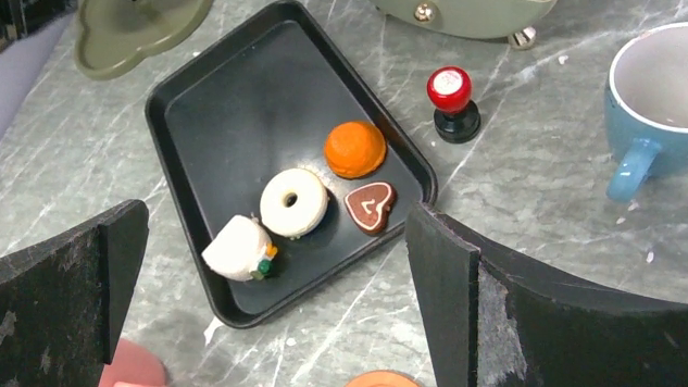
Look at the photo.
After an up-down flip of the picture, where would the blue cup sit relative to the orange round pastry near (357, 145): left or right?
Answer: right
Zoomed in at the bottom of this image and scrolling up, which of the orange round pastry or the blue cup comes into view first?
Answer: the orange round pastry
Tap the blue cup on its left side, camera view. Does the blue cup end up farther or closer, relative to the white doughnut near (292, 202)?
Answer: farther
Reading the photo row by row from the bottom, which of the blue cup or the white doughnut would you reach first?
Answer: the white doughnut
